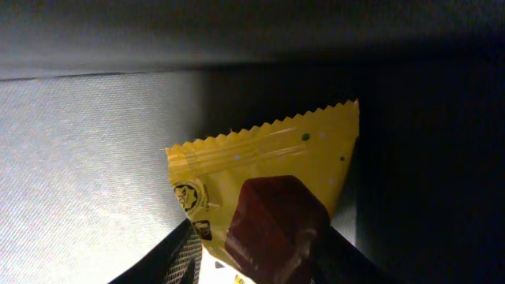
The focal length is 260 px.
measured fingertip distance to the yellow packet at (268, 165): 1.4 in.
